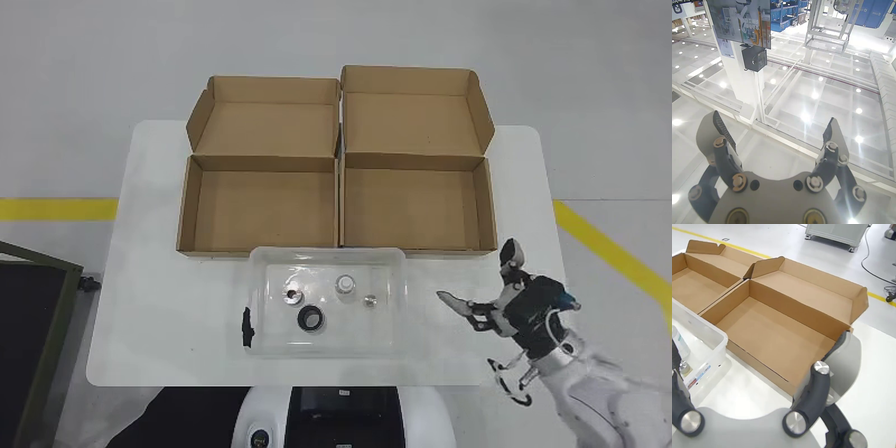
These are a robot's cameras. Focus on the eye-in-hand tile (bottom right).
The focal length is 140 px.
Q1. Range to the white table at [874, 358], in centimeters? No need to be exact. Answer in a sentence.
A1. The z-distance from the camera to the white table at [874, 358] is 43 cm.

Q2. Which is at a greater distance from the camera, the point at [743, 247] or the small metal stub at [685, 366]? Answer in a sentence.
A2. Seen from the camera, of the point at [743, 247] and the small metal stub at [685, 366] the further one is the point at [743, 247].

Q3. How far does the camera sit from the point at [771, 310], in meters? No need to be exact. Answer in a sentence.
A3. From the lens, the point at [771, 310] is about 0.46 m away.

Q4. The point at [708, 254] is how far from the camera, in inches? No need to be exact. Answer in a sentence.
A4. The estimated depth of the point at [708, 254] from the camera is 22 in.

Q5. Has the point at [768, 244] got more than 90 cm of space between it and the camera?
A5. yes

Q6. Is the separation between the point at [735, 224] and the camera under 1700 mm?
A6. no

